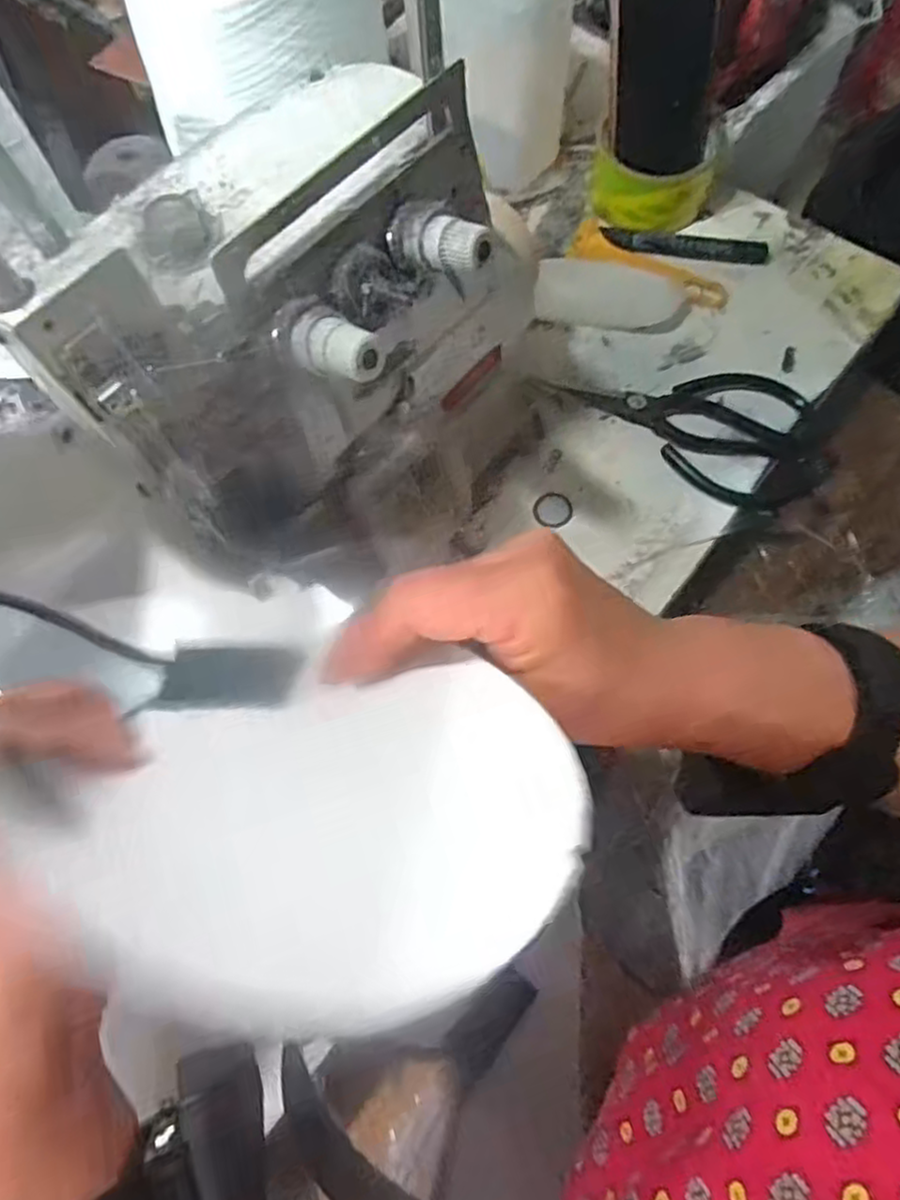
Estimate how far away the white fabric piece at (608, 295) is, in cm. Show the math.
Opposite edges: (534, 289), (684, 304)
True size: about 10.9 cm
Size in pixels = sqrt((684 - 534)^2 + (304 - 289)^2) = 151 px
Focal length: about 710 px
Distance = focal length * true size / size in pixels = 710 * 10.9 / 151 = 51.3 cm
